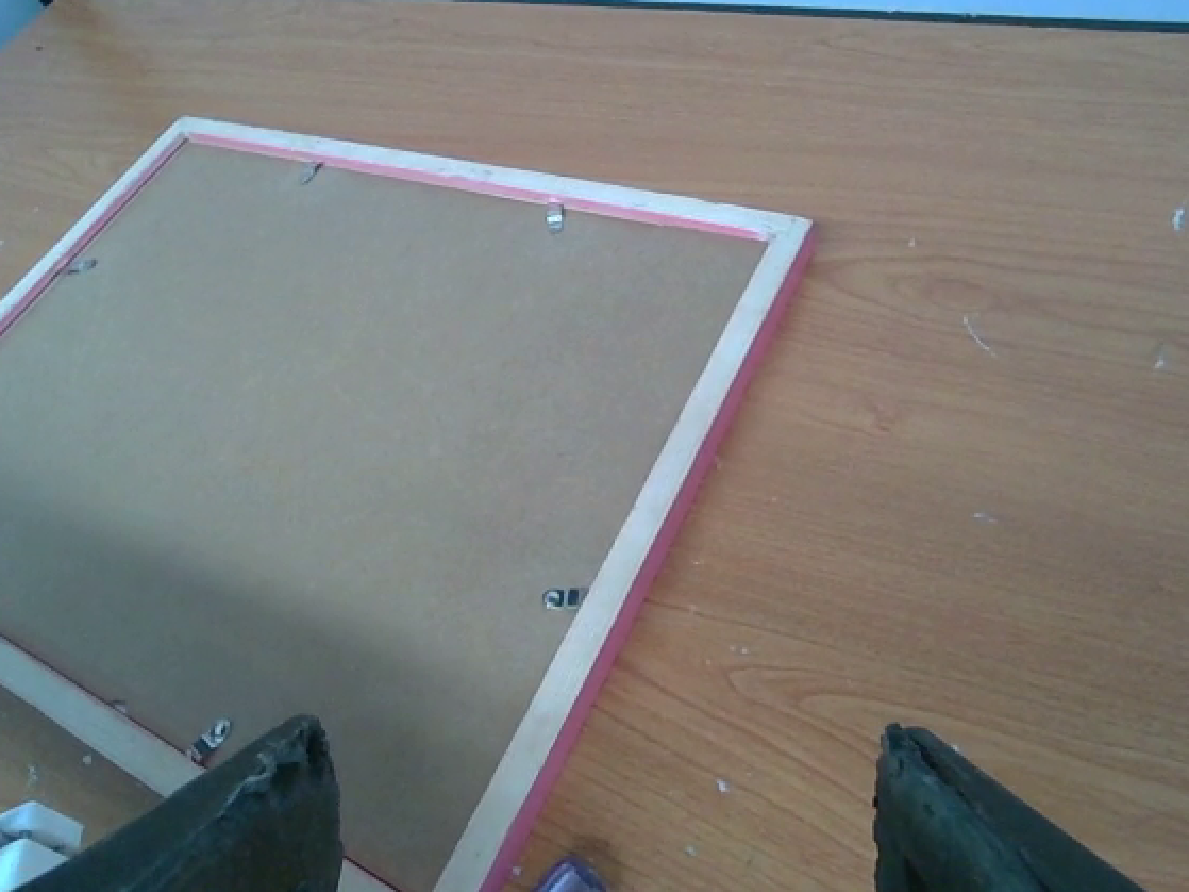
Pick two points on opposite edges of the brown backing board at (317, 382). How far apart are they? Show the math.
Actual size: about 31.2 cm
Edge pixels: (140, 723), (419, 186)
Size in pixels = sqrt((419 - 140)^2 + (723 - 186)^2) = 605 px
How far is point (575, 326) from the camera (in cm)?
39.4
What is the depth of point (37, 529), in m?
0.402
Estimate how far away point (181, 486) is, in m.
0.394
